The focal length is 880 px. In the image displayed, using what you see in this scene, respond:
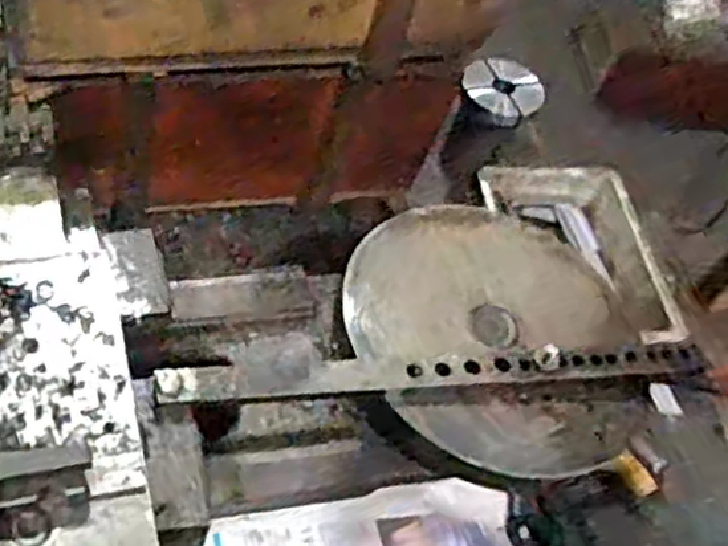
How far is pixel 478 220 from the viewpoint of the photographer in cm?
64.5

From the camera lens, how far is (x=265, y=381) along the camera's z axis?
0.589 meters

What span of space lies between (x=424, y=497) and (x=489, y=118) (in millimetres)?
344

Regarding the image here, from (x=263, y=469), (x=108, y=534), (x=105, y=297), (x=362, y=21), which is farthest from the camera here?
(x=362, y=21)

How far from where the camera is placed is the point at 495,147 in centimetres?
86.9

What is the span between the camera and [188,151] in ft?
2.258

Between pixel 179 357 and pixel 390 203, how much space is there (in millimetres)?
283

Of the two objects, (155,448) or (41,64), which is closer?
(155,448)

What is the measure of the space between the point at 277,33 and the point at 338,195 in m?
0.190

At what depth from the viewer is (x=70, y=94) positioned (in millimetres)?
603

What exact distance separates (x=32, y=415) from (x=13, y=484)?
0.040 m

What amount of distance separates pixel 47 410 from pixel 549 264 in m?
0.373

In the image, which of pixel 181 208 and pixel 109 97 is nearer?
pixel 109 97

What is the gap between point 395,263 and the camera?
23.47 inches

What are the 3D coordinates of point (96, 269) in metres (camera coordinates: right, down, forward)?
(-0.149, -0.001, 0.475)

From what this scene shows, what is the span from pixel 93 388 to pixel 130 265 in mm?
133

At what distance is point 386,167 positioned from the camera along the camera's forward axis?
30.43 inches

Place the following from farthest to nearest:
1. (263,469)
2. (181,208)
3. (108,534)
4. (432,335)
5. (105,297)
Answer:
(181,208) → (432,335) → (263,469) → (105,297) → (108,534)

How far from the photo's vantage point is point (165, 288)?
0.541 meters

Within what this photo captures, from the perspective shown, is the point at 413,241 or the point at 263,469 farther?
the point at 413,241

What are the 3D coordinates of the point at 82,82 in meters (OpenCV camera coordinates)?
(-0.200, -0.136, 0.596)

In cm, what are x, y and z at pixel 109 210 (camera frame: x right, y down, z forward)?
(-21.4, -5.2, 71.8)

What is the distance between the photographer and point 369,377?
0.543 metres
